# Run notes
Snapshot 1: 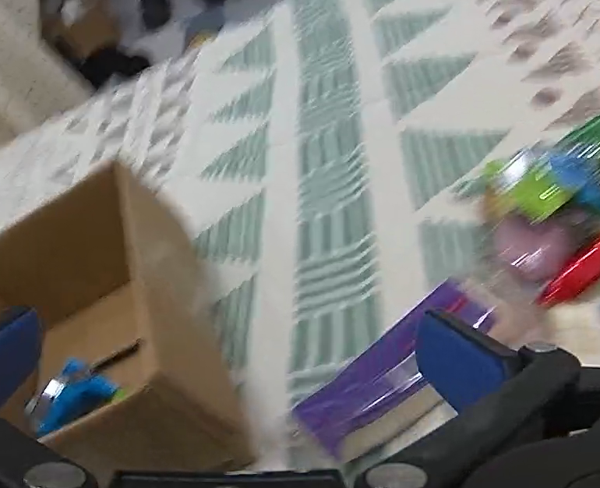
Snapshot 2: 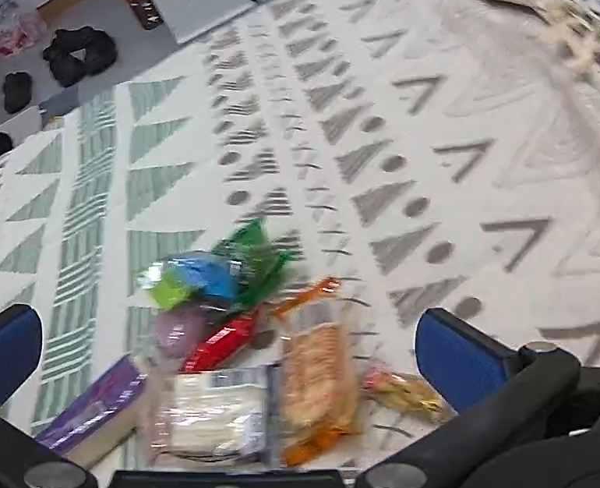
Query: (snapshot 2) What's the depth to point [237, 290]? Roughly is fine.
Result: 37 cm.
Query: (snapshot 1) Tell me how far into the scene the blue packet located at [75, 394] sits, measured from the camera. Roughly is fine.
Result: 35 cm.
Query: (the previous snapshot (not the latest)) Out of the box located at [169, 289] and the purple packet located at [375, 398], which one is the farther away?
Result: The box.
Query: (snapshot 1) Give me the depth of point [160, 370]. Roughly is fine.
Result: 24 cm.
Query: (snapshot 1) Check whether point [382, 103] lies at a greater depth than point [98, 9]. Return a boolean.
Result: False
